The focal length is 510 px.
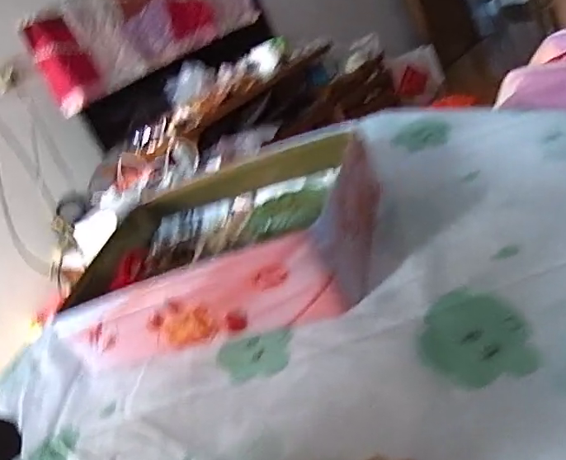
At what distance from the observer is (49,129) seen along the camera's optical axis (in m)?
1.506

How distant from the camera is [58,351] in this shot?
366 mm

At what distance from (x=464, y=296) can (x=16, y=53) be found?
169.7cm

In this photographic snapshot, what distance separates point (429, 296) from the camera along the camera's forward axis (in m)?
0.225

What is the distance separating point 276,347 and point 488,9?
430.6cm

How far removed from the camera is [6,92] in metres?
1.414

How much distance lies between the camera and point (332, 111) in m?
1.841

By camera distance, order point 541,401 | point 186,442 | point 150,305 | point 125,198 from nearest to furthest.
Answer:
1. point 541,401
2. point 186,442
3. point 150,305
4. point 125,198

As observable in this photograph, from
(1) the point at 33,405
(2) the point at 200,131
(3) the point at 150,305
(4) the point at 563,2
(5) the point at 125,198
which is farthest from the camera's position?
(4) the point at 563,2

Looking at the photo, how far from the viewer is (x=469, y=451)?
14.4cm

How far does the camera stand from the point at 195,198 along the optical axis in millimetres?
412

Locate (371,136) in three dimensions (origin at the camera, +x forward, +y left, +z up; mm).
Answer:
(428, -73, 82)

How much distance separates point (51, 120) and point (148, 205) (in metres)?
1.315

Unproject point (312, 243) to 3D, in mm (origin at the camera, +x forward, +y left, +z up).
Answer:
(232, -13, -6)

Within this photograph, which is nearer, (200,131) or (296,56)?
(200,131)

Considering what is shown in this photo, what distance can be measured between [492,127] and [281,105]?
155.6cm

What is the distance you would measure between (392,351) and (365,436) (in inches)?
1.74

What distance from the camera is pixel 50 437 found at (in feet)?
0.905

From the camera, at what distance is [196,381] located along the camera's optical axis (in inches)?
9.88

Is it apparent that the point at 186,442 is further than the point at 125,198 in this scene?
No

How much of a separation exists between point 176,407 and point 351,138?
0.192 meters

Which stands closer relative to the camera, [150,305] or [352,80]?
[150,305]

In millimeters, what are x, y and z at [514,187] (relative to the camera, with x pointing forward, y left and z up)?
(268, -129, 29)
